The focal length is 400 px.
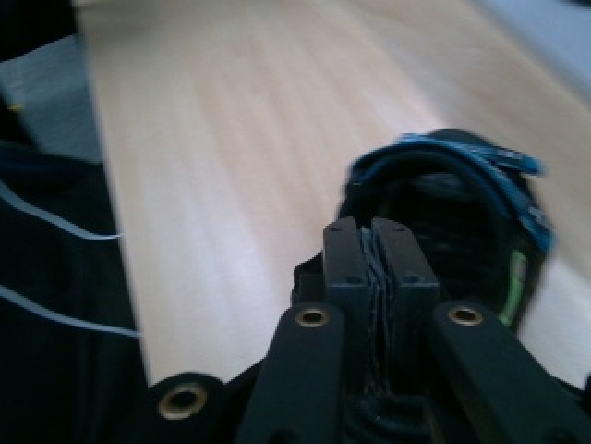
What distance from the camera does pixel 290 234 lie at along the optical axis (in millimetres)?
248

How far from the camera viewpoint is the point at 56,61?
154.5cm

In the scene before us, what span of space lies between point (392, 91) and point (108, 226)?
252mm

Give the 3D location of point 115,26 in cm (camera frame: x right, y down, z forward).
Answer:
(-17.0, -18.6, 39.6)

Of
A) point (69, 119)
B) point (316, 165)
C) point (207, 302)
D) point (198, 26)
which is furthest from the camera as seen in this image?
point (69, 119)

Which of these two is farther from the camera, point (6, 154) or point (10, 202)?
point (6, 154)

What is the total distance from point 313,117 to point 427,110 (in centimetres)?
7.9

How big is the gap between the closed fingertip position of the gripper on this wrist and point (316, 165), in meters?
0.161

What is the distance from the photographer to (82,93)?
141.9 cm

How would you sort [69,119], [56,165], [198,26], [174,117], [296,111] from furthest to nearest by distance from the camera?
[69,119]
[56,165]
[198,26]
[174,117]
[296,111]

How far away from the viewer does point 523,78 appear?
0.257 metres

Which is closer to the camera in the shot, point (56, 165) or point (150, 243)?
point (150, 243)

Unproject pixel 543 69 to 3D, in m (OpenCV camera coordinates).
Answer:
(0.168, -0.103, 0.256)

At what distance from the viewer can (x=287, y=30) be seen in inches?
13.21

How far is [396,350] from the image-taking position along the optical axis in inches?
3.12

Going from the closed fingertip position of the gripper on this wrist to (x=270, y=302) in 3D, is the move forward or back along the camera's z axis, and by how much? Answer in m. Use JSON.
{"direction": "forward", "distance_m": 0.121}

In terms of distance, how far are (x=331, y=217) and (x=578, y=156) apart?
0.497 ft

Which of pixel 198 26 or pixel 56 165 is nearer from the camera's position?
pixel 198 26

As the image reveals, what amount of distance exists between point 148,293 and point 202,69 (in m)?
0.189

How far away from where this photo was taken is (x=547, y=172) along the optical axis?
22.3 cm

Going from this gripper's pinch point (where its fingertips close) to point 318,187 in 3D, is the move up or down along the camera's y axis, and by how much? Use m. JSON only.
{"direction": "up", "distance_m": 0.028}

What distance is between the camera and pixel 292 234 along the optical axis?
248 mm

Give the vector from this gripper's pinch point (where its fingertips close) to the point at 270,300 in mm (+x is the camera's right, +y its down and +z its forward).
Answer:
(-32, 38, 121)

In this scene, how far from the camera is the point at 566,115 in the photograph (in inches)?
9.32

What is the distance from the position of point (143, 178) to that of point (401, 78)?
199 millimetres

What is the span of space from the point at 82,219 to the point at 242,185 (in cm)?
16.1

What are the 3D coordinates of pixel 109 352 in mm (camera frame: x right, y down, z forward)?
(-119, 84, 268)
